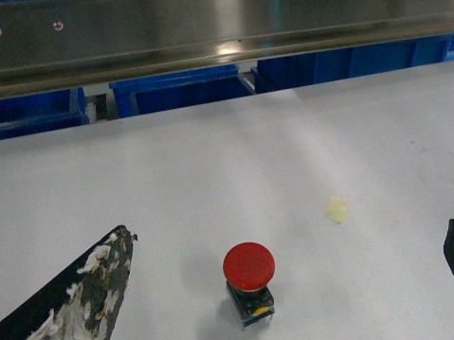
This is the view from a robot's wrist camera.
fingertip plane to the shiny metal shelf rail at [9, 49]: 0.313 m
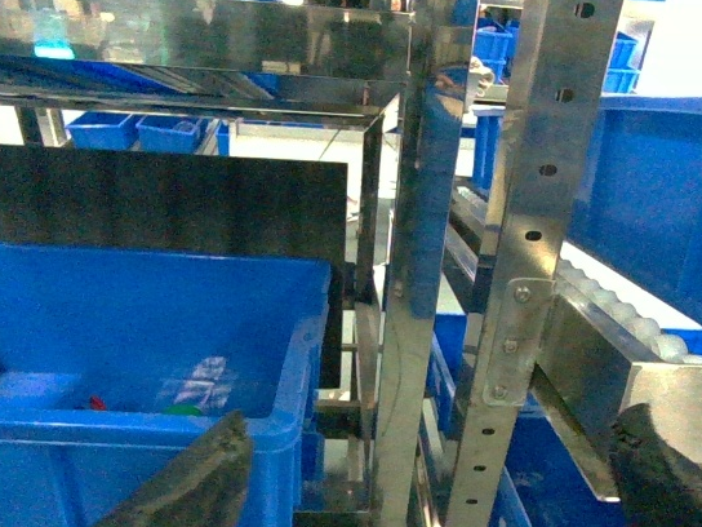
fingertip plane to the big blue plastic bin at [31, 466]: 0.140 m
